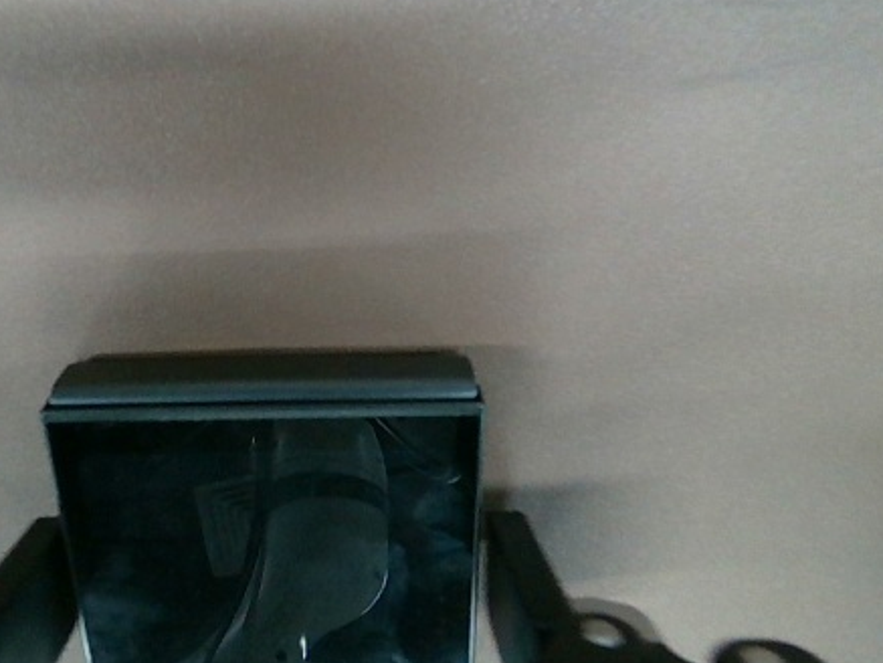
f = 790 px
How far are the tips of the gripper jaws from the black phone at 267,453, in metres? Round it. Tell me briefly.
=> Straight-line range from the fingertips to the black phone at 267,453: 0.04 m.
